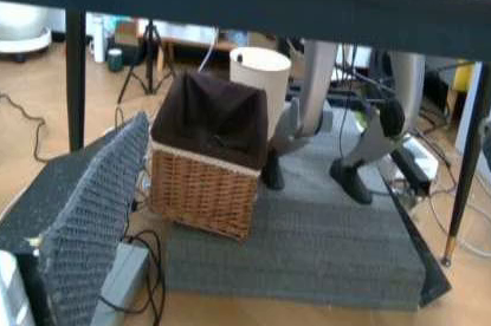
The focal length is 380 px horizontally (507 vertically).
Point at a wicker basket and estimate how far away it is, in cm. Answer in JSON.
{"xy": [200, 191], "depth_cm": 106.8}
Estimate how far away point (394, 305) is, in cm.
113.5
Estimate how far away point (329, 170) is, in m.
1.477
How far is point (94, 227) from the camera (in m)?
0.085
